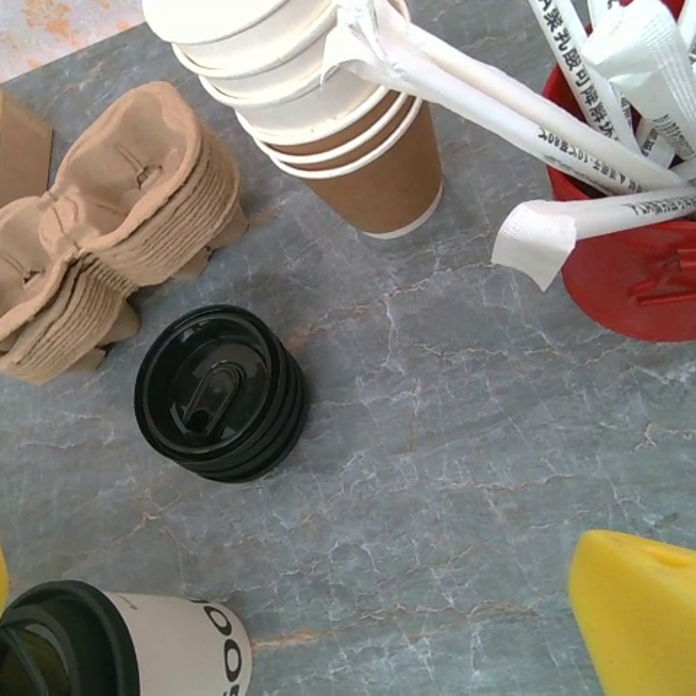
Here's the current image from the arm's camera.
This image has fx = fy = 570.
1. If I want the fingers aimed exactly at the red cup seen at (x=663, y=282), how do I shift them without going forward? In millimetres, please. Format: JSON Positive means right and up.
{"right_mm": 131, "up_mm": 7}
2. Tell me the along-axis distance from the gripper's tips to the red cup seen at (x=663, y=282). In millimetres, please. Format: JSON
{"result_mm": 115}
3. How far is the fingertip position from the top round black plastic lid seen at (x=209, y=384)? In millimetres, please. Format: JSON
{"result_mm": 233}
